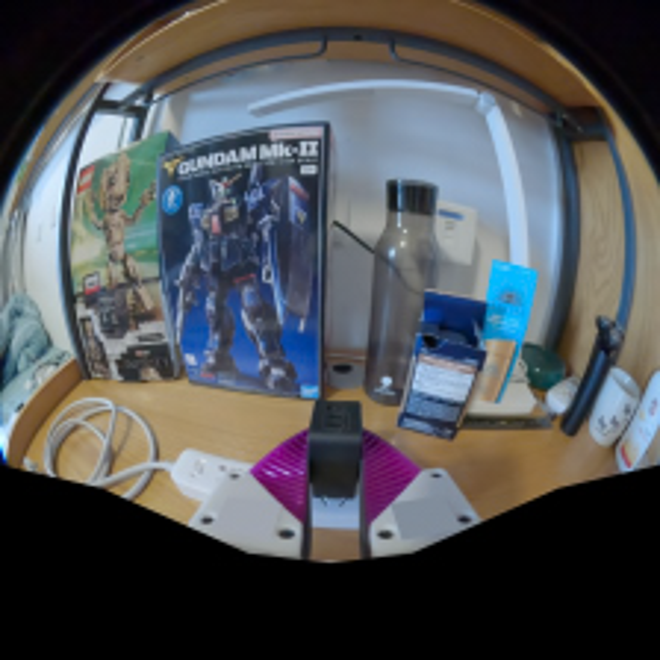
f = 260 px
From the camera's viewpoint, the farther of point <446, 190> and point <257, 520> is point <446, 190>.
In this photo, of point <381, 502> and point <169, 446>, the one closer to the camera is point <381, 502>.
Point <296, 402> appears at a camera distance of 305 millimeters.
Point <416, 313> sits 257 millimeters from the camera.
